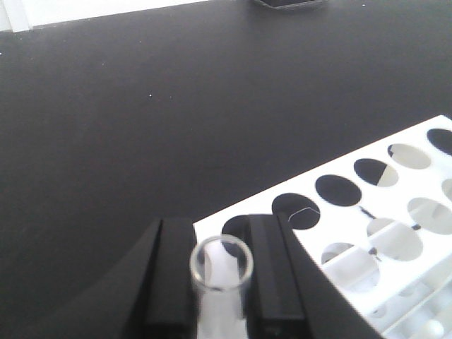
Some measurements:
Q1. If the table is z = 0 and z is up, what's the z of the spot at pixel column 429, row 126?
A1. around 94 millimetres

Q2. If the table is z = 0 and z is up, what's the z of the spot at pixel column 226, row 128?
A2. around 0 millimetres

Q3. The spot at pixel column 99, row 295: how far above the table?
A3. around 156 millimetres

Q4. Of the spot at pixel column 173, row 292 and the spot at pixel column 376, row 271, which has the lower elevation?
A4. the spot at pixel column 376, row 271

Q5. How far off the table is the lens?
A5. around 227 millimetres

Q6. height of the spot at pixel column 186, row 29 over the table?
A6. around 0 millimetres

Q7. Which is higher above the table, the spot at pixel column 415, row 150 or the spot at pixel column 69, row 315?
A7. the spot at pixel column 69, row 315

